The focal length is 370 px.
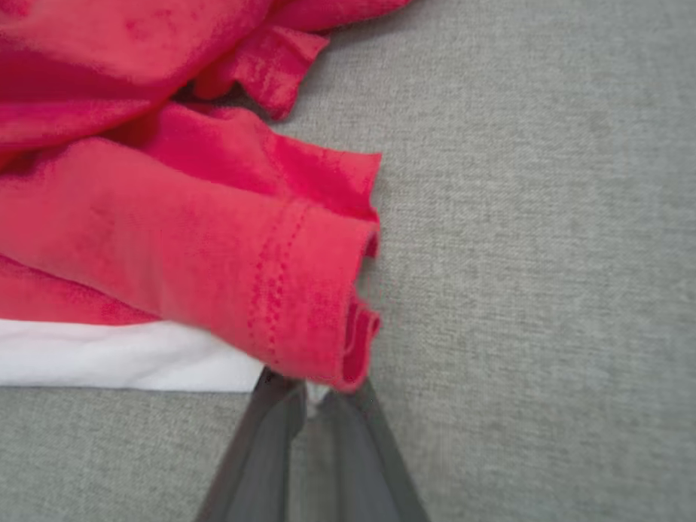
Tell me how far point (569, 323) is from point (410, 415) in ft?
0.14

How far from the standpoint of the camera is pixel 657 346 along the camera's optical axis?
8.8cm

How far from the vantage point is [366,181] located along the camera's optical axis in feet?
0.35

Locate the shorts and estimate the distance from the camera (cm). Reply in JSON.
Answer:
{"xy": [88, 215], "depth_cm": 9.8}

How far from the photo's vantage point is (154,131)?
12.1 cm

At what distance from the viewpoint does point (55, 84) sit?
109 mm

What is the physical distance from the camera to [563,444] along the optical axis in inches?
3.21

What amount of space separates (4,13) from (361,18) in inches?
4.53

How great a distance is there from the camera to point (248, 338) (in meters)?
0.07

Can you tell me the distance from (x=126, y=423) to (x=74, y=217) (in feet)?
0.20

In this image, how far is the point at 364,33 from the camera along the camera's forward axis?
0.506 feet

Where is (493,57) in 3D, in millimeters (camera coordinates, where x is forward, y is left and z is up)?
(137, -49, 69)

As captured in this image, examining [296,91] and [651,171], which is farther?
[296,91]

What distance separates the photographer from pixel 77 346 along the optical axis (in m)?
0.10

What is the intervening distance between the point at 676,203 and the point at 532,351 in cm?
5.6

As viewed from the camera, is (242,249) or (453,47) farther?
(453,47)

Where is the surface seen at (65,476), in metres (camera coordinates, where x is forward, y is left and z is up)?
(0.091, 0.080, -0.061)

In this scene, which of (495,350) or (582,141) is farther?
(582,141)
